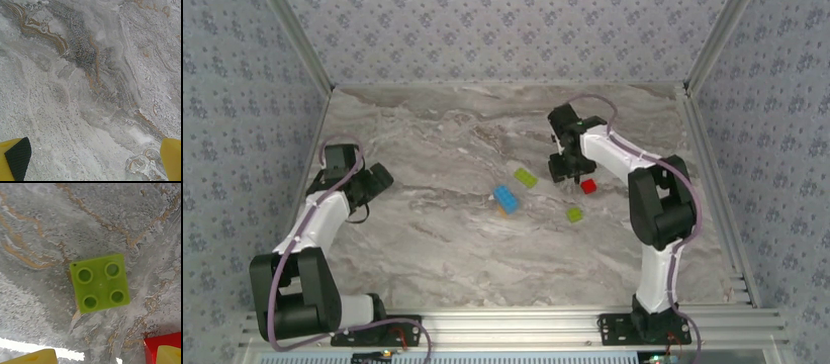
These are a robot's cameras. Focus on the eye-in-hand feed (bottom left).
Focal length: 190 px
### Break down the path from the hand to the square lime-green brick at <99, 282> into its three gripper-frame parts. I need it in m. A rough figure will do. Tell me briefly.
0.00 m to the left, 0.03 m up and 0.03 m forward from the fingertips.

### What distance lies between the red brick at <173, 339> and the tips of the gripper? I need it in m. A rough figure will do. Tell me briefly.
About 0.07 m straight-line.

